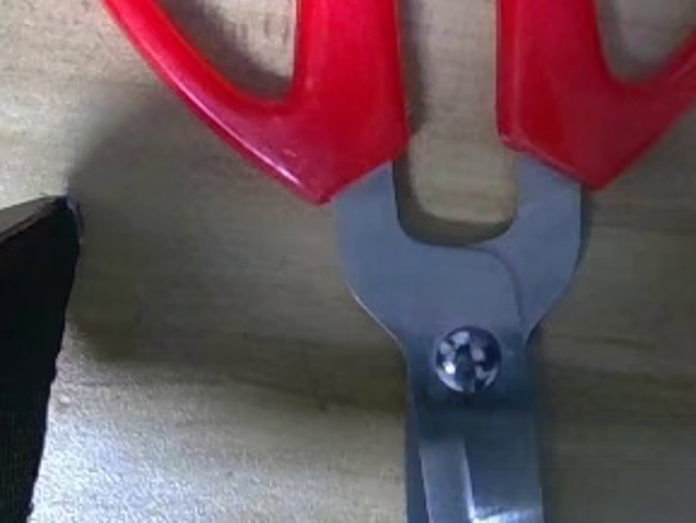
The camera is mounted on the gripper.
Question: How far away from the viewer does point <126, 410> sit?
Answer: ~10.4cm

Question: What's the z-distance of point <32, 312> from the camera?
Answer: ~8.5cm

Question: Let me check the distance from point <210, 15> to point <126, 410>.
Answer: ~4.4cm

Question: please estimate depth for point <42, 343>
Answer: ~8.6cm

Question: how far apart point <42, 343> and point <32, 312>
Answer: ~0.3cm

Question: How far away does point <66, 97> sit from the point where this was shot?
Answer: ~10.3cm

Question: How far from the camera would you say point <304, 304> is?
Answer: ~10.4cm

